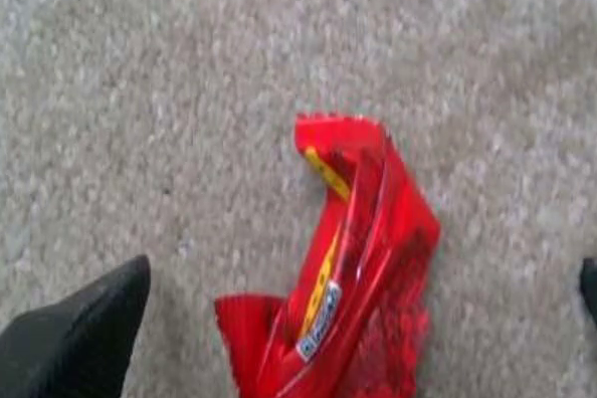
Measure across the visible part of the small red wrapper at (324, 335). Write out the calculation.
True span: about 4.7 cm
Endpoints: (222, 296), (414, 371)
Span in pixels = sqrt((414 - 222)^2 + (371 - 296)^2) = 206 px
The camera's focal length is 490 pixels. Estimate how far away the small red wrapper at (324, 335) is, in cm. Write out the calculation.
Distance from the camera = focal length * true span / span in pixels = 490 * 4.7 / 206 = 11.2 cm
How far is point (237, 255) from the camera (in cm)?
13.3
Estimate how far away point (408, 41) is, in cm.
13.6
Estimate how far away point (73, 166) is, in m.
0.139
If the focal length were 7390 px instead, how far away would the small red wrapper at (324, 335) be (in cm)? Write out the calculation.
Distance from the camera = focal length * true span / span in pixels = 7390 * 4.7 / 206 = 168.6 cm
